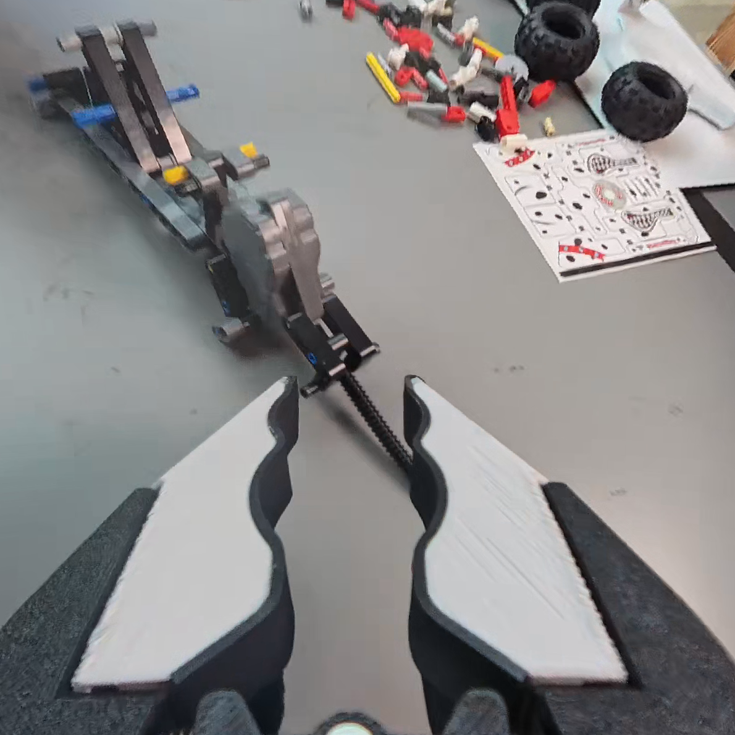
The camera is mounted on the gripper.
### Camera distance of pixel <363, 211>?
That's 27.3 cm.

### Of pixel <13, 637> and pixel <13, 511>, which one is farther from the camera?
Pixel <13, 511>, I'd say.

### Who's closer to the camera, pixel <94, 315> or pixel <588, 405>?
Pixel <94, 315>, by the look of it.

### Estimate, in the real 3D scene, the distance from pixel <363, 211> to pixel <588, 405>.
Close to 15.1 cm.

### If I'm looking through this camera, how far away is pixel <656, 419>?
Roughly 25.4 cm from the viewpoint.

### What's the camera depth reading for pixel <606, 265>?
Its depth is about 30.3 cm.

